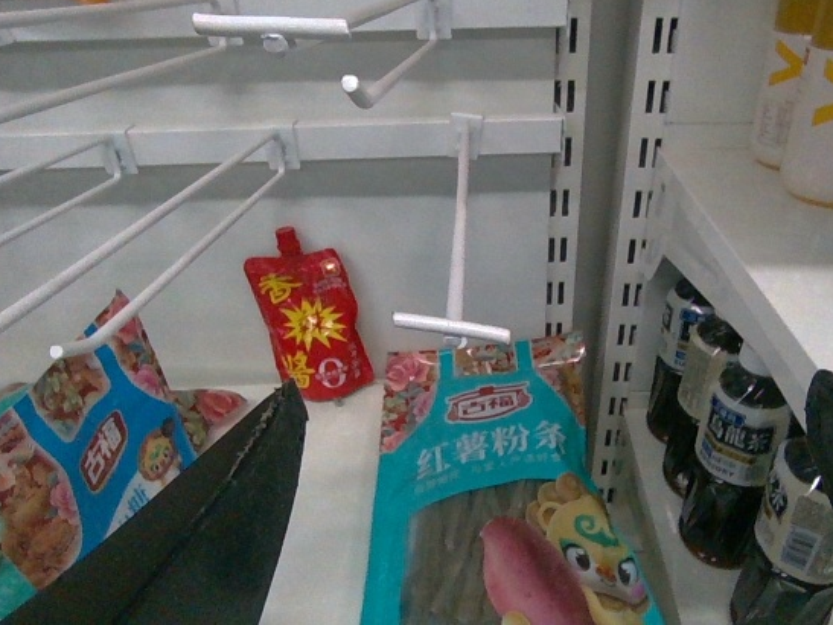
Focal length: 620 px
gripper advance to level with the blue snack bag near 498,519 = 0.206 meters.
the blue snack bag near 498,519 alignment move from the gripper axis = Left 0.005 meters, down 0.295 meters.
